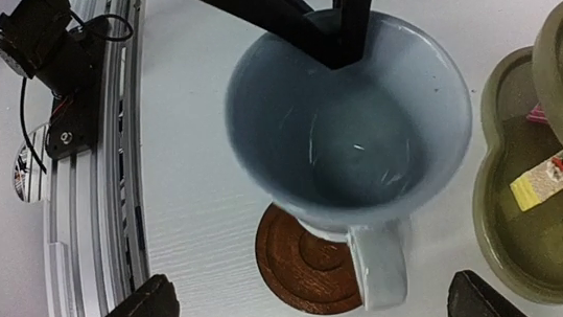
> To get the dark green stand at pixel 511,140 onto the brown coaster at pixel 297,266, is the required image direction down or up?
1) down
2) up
1)
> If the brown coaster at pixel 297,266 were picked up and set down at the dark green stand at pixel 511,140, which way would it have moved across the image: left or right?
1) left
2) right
2)
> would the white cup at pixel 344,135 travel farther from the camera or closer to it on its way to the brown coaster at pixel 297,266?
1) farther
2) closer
1)
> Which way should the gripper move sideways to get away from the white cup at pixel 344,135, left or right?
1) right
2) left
2)
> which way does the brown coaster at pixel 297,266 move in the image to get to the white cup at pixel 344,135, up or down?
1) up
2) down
1)
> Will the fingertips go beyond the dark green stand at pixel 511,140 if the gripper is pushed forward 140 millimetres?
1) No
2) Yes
1)
